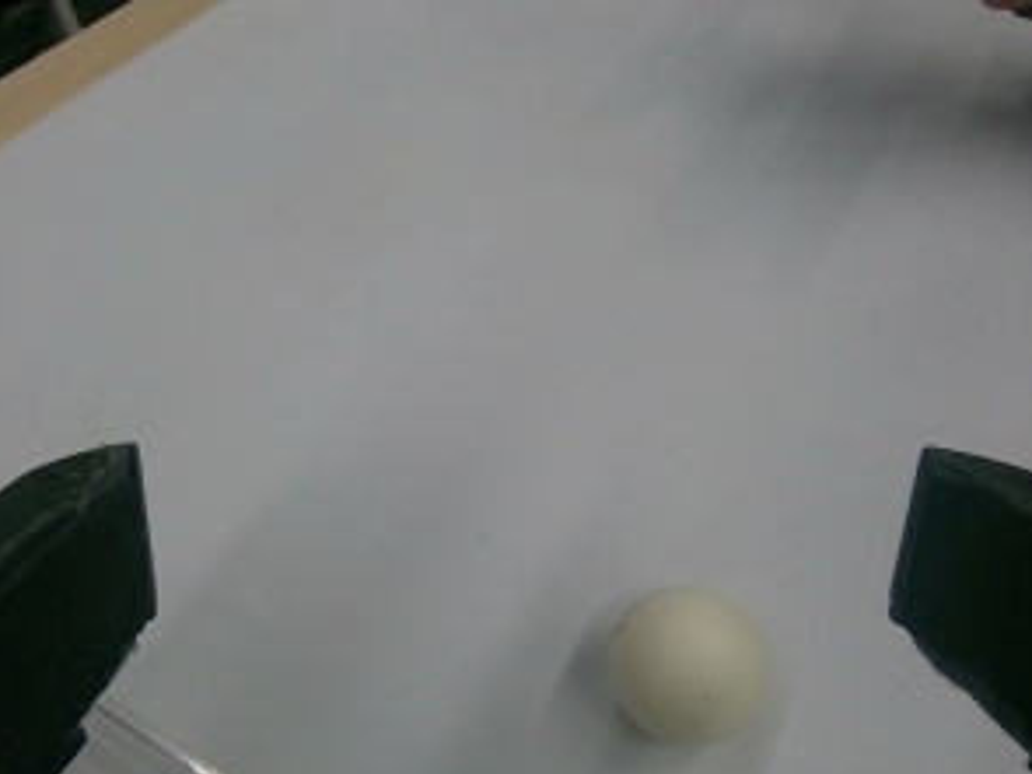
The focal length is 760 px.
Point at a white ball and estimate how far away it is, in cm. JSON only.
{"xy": [687, 670], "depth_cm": 18.5}
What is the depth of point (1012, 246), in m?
0.322
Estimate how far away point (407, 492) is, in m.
0.262
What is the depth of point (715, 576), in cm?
23.9
